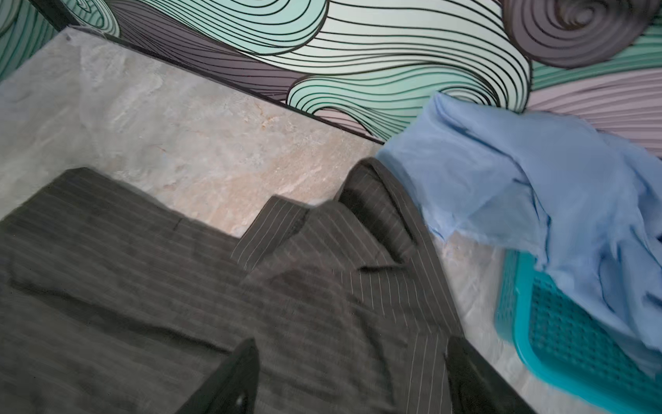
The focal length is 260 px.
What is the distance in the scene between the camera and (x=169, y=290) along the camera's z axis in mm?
338

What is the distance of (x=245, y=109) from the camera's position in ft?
1.423

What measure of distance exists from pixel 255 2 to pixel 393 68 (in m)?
0.194

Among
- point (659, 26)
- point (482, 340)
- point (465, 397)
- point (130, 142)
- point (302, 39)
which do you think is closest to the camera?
point (465, 397)

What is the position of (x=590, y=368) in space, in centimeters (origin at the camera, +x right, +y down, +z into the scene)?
(31.5, 18.4, 29.9)

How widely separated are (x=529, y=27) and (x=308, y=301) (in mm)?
363

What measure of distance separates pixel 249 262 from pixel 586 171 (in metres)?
0.389

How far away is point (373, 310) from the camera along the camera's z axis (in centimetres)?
33.1

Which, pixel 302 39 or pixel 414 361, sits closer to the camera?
pixel 414 361

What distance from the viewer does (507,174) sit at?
0.881 feet

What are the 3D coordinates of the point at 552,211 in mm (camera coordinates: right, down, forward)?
(228, 4, 253)

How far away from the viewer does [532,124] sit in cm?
25.6

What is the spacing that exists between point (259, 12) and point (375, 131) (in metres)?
0.226

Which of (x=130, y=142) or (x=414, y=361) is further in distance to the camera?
(x=130, y=142)

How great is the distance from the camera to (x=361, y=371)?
0.309 meters

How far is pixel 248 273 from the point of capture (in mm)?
346

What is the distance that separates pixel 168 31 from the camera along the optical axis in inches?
17.47

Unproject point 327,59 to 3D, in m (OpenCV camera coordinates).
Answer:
(-0.003, -0.193, 0.363)

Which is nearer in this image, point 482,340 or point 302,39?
point 482,340

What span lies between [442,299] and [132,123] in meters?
0.511

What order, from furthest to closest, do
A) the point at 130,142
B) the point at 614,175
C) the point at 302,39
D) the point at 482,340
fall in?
the point at 130,142, the point at 302,39, the point at 482,340, the point at 614,175

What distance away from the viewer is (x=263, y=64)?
1.372 feet

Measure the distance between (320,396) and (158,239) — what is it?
272 mm
